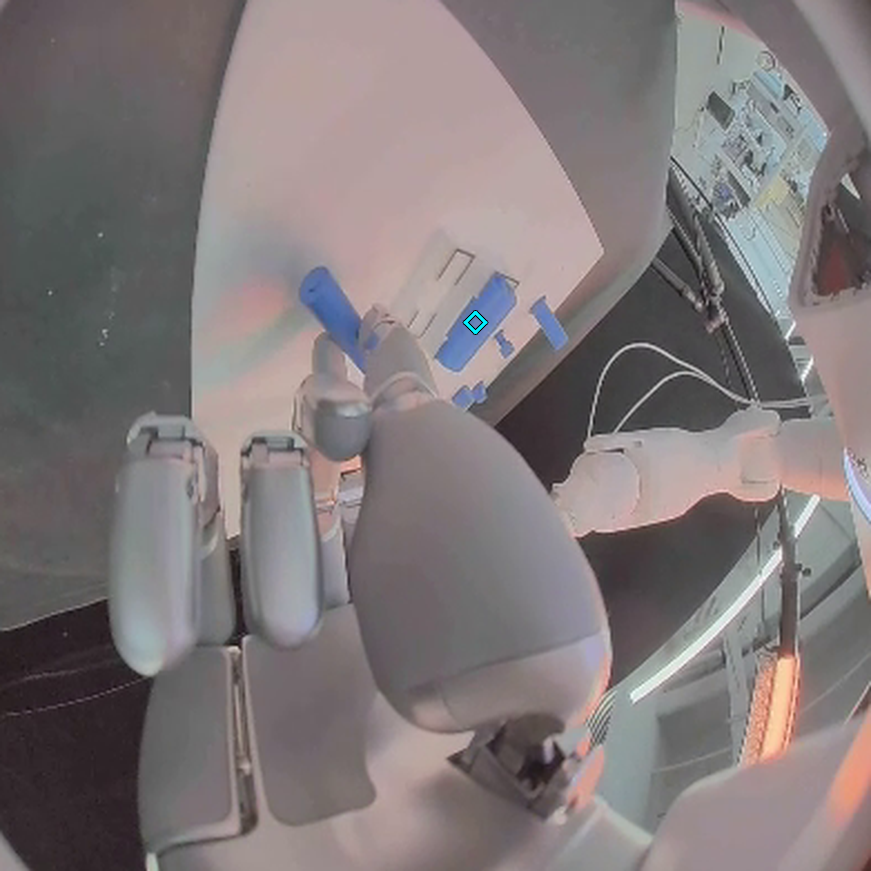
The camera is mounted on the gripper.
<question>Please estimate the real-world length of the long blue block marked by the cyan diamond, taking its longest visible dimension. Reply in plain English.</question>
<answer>I make the long blue block marked by the cyan diamond about 6 cm.</answer>
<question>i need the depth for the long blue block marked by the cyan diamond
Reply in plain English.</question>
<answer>The depth is 18 cm.</answer>
